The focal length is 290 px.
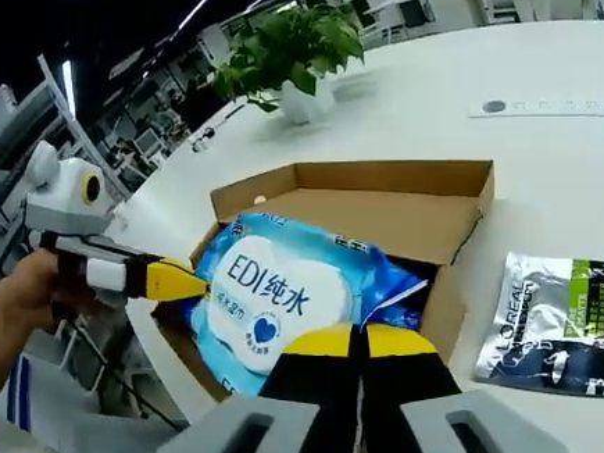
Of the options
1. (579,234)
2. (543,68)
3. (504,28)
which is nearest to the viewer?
(579,234)

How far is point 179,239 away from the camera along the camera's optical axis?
644 mm

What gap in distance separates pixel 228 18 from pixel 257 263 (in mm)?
6810

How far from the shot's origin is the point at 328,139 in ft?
1.903

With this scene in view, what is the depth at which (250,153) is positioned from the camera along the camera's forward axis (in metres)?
0.775

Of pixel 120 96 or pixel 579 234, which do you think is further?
pixel 120 96

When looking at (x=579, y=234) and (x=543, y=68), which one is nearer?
(x=579, y=234)

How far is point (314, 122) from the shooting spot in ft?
2.252

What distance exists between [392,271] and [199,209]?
647 mm

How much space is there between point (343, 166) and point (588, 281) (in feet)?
1.045

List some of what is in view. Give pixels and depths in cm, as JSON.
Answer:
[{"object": "brown shoe box", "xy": [371, 200], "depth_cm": 32.6}]

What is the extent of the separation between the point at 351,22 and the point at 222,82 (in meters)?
0.346

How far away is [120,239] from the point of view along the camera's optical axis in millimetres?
1006

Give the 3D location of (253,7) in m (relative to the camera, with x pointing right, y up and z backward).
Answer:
(-1.293, 4.572, -4.954)

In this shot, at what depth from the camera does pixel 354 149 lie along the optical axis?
0.499 meters

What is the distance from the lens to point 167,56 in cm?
513.2

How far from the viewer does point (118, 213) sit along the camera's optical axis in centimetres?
103.4

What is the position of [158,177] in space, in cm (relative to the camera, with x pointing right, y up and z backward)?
(-72.7, 22.2, -133.3)
